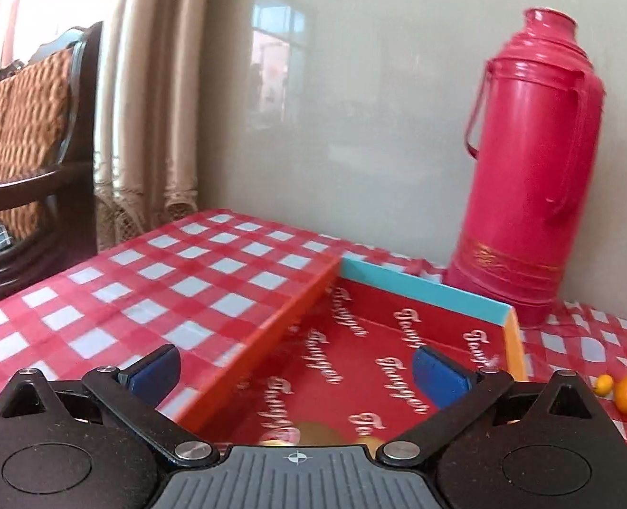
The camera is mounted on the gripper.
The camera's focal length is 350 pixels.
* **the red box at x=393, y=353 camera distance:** 28.8 cm
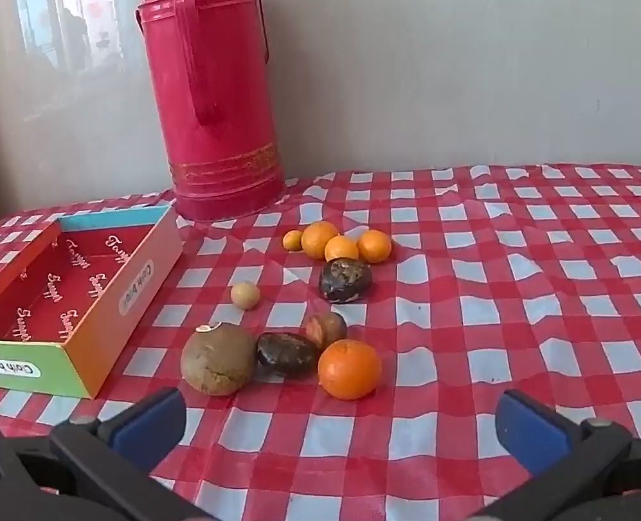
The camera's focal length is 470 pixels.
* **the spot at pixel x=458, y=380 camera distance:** 31.0 cm
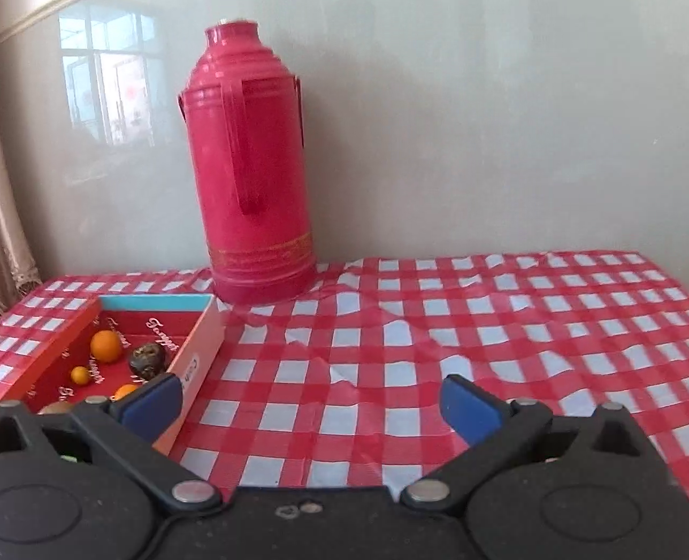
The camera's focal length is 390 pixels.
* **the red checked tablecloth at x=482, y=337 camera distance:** 41.3 cm
